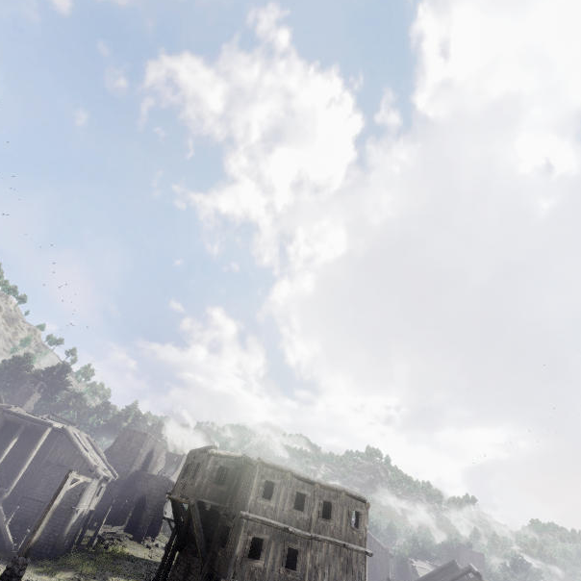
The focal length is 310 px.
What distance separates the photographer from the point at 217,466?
19198 millimetres

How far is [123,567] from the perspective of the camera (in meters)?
27.4

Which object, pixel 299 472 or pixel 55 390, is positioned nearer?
pixel 299 472

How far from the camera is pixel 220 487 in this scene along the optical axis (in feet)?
61.4

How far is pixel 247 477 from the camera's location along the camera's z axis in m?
18.4

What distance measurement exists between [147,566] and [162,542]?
9.49 metres

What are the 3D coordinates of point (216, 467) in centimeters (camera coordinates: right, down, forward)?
(-467, 1122, 1915)

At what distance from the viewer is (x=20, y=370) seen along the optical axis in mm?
75557

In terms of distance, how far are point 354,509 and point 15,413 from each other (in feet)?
104

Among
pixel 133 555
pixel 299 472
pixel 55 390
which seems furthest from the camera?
pixel 55 390

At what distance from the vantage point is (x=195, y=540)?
1779 cm

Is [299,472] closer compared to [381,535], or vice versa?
[299,472]

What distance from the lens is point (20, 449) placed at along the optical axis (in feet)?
94.6

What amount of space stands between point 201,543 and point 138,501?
32884mm

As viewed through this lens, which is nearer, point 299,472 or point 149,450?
point 299,472

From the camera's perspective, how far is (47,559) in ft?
78.8

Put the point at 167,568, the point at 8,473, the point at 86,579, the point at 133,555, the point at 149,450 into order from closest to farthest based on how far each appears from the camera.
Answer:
the point at 167,568
the point at 86,579
the point at 8,473
the point at 133,555
the point at 149,450

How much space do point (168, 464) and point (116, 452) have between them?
18713 mm

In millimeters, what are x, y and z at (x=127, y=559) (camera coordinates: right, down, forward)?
(-16085, 26578, 29577)

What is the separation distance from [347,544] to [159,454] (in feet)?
123

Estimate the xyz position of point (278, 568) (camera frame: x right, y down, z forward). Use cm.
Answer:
(-68, 1517, 1644)

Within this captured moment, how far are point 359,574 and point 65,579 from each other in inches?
825

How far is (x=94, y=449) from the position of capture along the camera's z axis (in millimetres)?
33567
